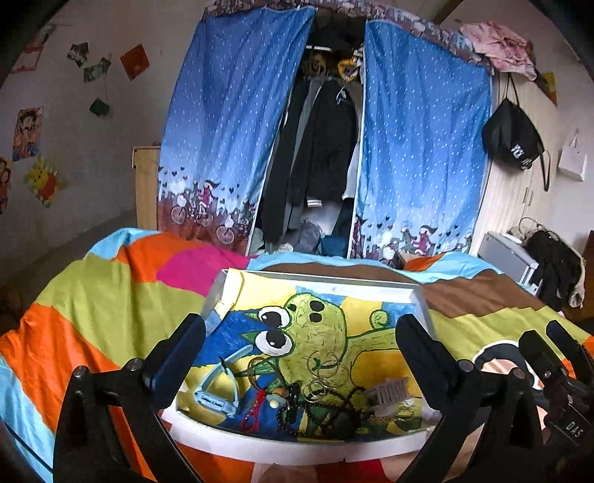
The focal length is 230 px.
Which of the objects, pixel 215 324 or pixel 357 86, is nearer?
pixel 215 324

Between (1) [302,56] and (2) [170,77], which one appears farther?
(2) [170,77]

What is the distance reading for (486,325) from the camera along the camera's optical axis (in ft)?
1.12

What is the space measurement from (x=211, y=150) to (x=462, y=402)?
1.13 metres

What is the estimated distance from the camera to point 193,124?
2.973 feet

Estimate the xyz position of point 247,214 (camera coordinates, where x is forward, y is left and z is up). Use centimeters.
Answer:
(102.1, 23.2, 16.4)

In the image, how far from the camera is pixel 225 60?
74.7 cm

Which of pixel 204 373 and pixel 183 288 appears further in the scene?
pixel 183 288

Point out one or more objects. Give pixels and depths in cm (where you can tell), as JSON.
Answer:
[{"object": "black bag", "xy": [514, 138]}, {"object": "bright patchwork cover", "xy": [93, 297]}, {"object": "white comb-like clip", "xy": [388, 392], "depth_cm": 21.3}, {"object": "black bead string", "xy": [315, 412]}, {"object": "light blue strap", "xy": [218, 379], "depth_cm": 26.0}, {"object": "red cord", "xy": [256, 408]}]

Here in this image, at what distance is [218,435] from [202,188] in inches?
40.91

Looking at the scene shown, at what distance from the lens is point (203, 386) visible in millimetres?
229

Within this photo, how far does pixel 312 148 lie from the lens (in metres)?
0.90

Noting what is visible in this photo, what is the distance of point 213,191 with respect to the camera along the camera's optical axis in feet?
3.31

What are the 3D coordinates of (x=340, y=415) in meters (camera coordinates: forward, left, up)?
(0.229, -0.054, -0.208)

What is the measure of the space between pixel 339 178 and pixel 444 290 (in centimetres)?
74.5

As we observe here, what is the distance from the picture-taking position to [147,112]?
1.63m

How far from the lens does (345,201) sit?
1.16 metres

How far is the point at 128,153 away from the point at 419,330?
248.6 cm
